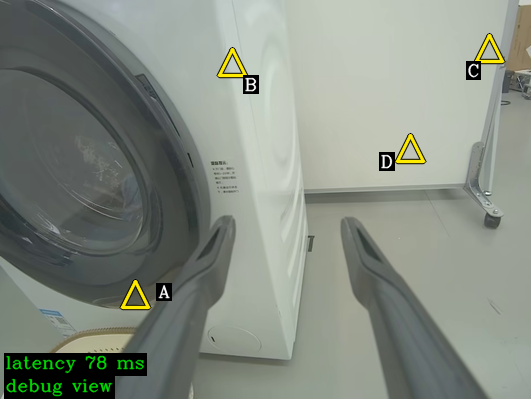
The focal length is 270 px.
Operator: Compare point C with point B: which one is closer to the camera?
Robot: Weighing point C against point B for camera distance, the nearer is point B.
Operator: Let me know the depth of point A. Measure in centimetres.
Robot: Measured from the camera, point A is 44.9cm away.
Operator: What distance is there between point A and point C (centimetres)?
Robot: The segment joining point A and point C has a length of 100.7cm.
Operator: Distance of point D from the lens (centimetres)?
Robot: From the viewpoint of this photo, point D is 85.3cm away.
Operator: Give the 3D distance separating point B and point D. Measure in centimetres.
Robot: The direct distance between point B and point D works out to 76.2cm.
